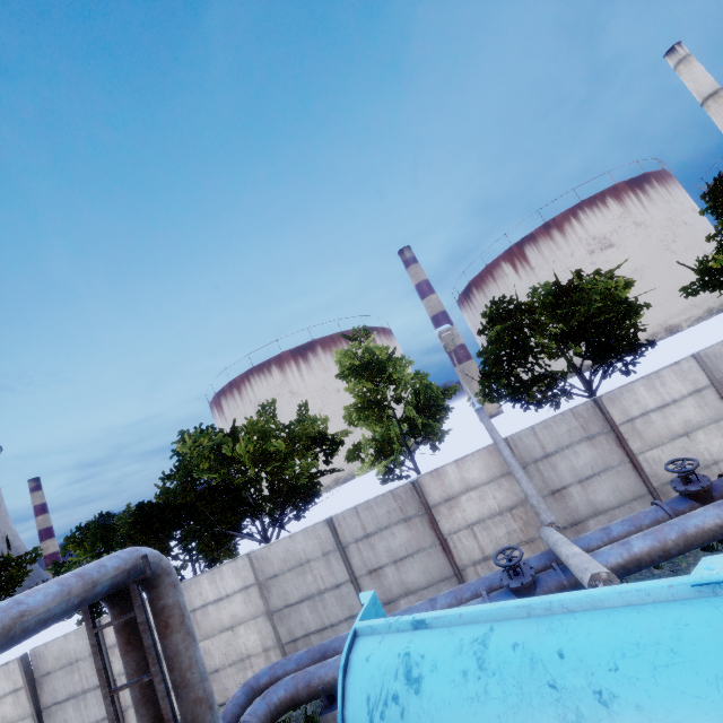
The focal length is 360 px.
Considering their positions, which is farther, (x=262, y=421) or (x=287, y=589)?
(x=262, y=421)

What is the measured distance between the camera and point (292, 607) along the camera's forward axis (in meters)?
11.0

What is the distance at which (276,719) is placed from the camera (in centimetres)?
775

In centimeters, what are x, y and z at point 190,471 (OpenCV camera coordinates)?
(-632, 407, 1335)

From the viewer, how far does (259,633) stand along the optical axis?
1112cm

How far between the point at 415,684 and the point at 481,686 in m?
0.88

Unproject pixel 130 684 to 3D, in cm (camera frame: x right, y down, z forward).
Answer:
(-391, 546, 612)

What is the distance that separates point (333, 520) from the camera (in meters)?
11.1

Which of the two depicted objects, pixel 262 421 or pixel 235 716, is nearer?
pixel 235 716

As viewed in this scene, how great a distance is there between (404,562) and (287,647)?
444 cm

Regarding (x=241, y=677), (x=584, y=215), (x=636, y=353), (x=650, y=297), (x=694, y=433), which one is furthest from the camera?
(x=584, y=215)

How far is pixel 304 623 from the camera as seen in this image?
10.9 metres

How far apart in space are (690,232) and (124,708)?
9860 cm

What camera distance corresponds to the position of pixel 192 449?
1340 centimetres

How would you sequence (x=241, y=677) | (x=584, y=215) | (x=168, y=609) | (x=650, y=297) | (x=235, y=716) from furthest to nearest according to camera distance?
1. (x=584, y=215)
2. (x=650, y=297)
3. (x=241, y=677)
4. (x=235, y=716)
5. (x=168, y=609)

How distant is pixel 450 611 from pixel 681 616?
2524 mm

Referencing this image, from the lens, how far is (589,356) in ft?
49.6

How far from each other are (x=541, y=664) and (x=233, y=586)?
34.7 ft

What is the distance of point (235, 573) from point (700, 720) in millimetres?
11652

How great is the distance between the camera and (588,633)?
3656mm

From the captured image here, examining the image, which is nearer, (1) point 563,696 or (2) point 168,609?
(1) point 563,696

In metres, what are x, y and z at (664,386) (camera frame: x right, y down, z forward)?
(8.57, 0.72, 10.21)

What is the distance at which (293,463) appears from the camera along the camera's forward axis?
14.0 m
